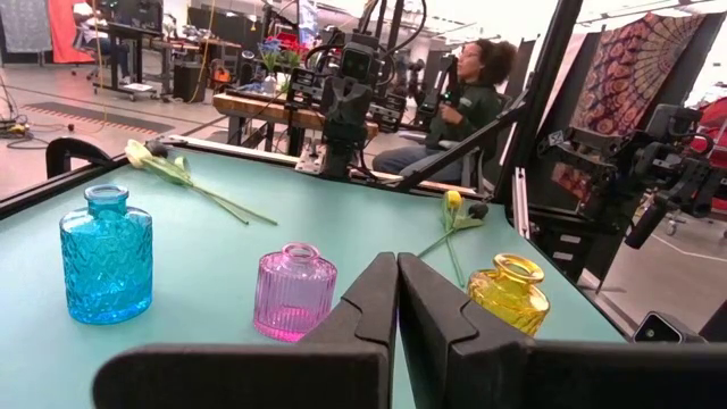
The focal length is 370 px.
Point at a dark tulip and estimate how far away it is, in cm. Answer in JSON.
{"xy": [478, 210], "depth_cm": 73.6}
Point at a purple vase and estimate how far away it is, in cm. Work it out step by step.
Pixel: (297, 276)
Endpoints: (257, 287), (332, 297)
Span in pixels = √((332 - 257)² + (297 - 287)²) = 76 px
Actual span ≈ 6.6 cm
Depth = focal length · actual span / span in pixels = 370 · 6.6 / 76 = 32.1 cm
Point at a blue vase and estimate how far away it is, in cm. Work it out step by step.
Pixel: (107, 227)
Endpoints: (106, 185), (106, 323)
Span in pixels = 323 - 185 = 138 px
Actual span ≈ 11.7 cm
Depth = focal length · actual span / span in pixels = 370 · 11.7 / 138 = 31.4 cm
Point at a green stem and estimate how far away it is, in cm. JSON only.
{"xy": [452, 231], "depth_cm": 64.9}
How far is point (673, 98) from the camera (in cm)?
219.4
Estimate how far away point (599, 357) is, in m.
0.035
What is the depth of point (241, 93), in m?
1.840
